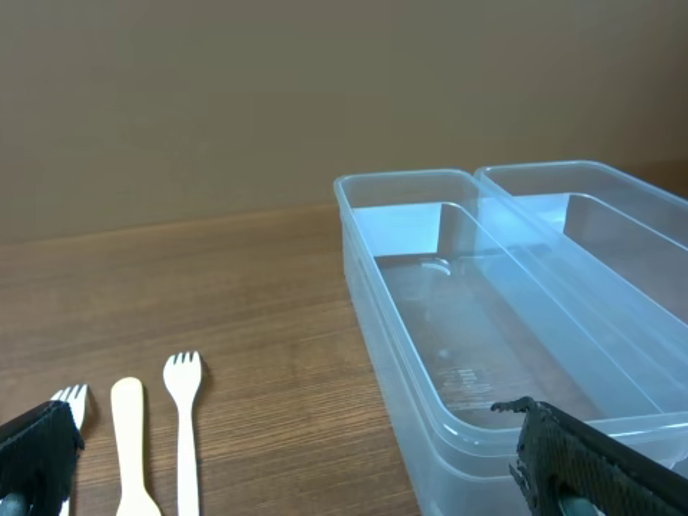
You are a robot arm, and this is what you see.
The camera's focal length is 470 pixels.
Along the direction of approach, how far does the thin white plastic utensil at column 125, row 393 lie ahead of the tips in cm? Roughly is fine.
About 19 cm

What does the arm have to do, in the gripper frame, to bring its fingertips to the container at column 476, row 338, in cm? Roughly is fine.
15 cm to the right, 16 cm down and 24 cm forward

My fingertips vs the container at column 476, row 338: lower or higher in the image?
Lower

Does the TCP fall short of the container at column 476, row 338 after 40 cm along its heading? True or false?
False

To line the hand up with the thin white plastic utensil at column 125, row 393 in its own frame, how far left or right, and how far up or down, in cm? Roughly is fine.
13 cm to the left and 17 cm down

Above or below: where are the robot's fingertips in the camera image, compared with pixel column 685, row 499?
Above

